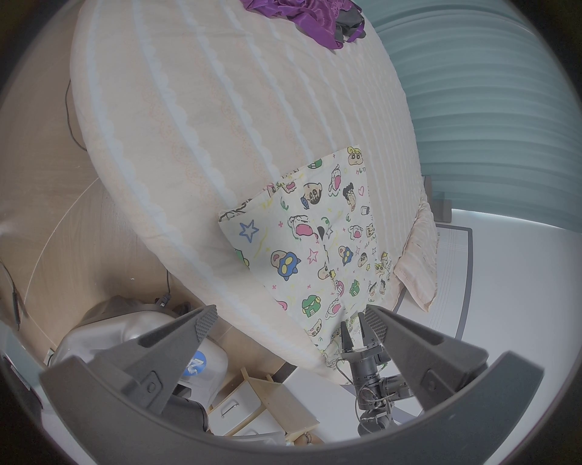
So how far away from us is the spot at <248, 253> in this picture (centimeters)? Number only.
19

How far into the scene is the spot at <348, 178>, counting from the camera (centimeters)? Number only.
32

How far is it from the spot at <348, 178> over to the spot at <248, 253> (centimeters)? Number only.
26

